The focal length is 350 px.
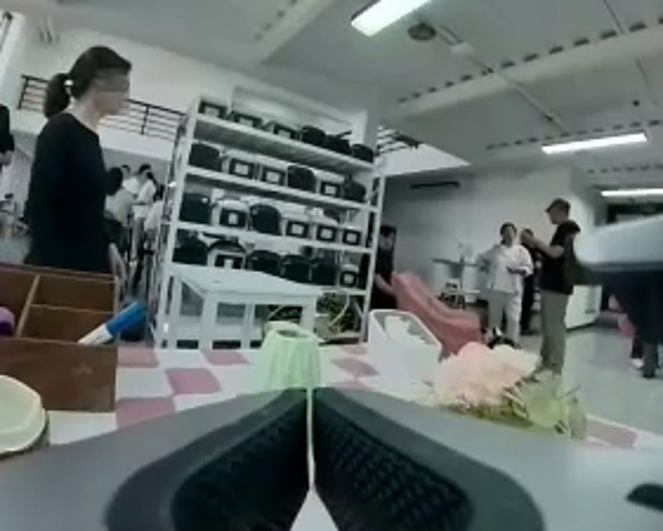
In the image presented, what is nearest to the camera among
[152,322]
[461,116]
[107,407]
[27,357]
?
[27,357]

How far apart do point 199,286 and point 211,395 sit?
3.875 ft

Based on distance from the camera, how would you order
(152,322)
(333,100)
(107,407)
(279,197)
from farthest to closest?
1. (333,100)
2. (279,197)
3. (152,322)
4. (107,407)

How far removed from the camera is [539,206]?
5.289 metres

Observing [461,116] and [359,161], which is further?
[461,116]

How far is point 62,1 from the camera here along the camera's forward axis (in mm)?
2017

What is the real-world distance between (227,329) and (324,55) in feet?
8.936

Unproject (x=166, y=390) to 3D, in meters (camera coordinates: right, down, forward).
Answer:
(-0.192, 0.152, 0.392)

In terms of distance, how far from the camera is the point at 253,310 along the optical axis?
2.375 m

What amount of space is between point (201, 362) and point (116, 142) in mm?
6605

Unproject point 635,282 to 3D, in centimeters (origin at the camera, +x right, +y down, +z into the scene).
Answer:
(19.6, 1.6, 19.5)

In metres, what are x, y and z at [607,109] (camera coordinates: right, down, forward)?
(3.135, -1.640, 3.237)

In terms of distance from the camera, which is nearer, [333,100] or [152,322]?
[152,322]

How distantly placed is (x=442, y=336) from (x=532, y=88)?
2.731 m

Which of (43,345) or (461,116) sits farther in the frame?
(461,116)

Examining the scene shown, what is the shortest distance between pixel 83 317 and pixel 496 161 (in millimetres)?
5664

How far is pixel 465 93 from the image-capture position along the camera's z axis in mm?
3356

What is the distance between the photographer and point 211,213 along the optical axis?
2.682 meters

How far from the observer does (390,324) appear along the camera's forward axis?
569 mm

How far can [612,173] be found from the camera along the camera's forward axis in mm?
5028

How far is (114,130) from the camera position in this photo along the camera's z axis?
5437 millimetres

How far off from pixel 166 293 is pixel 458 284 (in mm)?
4907

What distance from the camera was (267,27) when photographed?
9.043 ft
